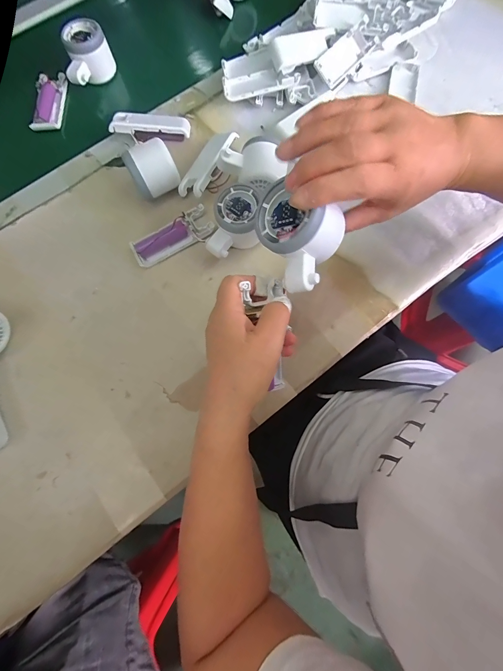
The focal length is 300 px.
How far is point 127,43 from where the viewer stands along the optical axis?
2.423ft

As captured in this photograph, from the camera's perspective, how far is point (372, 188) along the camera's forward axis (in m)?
0.201

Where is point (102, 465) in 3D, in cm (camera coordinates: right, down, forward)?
(-15.9, 13.9, 32.5)

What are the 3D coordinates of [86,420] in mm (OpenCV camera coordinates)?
(-183, 94, 336)

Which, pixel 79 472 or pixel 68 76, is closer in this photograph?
pixel 79 472

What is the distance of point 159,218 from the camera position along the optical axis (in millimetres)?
400

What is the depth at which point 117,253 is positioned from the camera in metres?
0.395

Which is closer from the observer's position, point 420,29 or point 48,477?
point 48,477

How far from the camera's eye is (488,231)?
14.66 inches

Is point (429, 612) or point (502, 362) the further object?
point (502, 362)

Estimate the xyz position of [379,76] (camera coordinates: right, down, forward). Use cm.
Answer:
(18.5, -37.4, 43.8)

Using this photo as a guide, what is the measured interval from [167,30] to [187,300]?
748mm

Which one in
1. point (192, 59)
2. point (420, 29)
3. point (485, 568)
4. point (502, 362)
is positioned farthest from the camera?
point (192, 59)

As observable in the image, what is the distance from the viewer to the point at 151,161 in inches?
14.28

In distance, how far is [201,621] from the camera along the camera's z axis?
0.222 m

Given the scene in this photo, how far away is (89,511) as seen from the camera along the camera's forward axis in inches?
12.40

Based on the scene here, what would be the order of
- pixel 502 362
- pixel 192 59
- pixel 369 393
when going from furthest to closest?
pixel 192 59 → pixel 369 393 → pixel 502 362

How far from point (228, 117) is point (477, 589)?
53.7cm

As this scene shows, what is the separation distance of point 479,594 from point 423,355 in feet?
1.236

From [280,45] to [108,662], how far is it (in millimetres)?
868

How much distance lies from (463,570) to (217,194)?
42.8cm

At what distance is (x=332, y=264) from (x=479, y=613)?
12.00 inches

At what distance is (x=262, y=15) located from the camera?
0.791 metres
